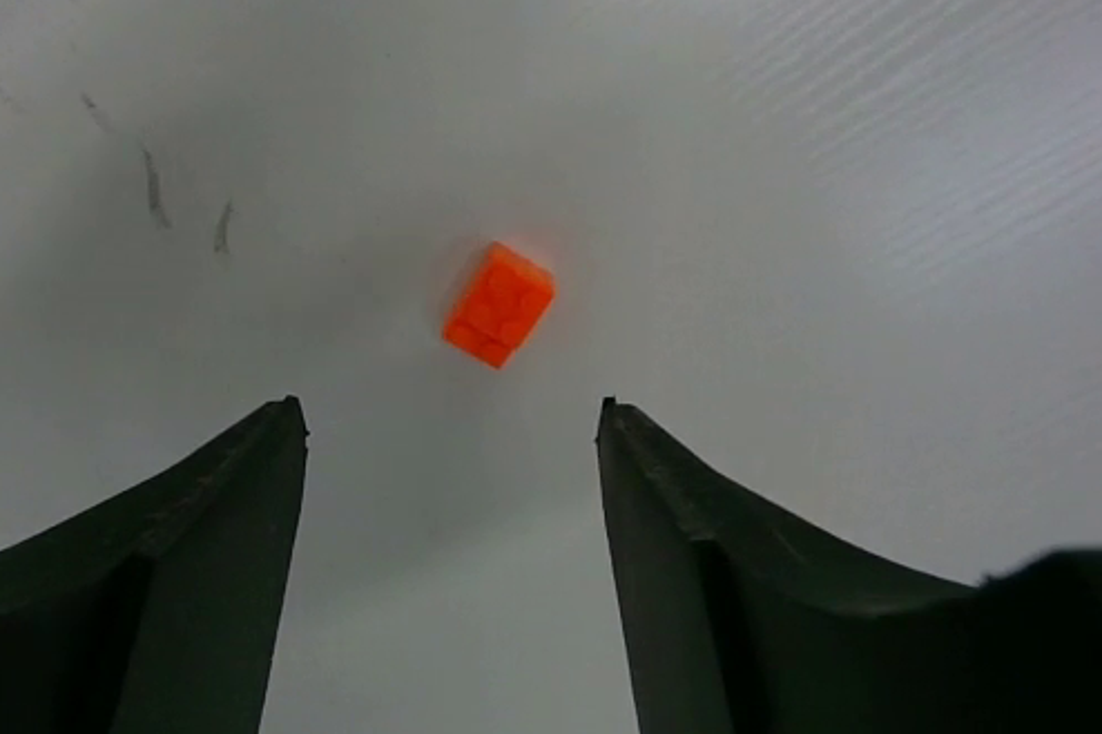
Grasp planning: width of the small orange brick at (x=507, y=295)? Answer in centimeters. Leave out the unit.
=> 1.7
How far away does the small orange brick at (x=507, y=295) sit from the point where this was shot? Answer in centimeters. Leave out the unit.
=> 19.3
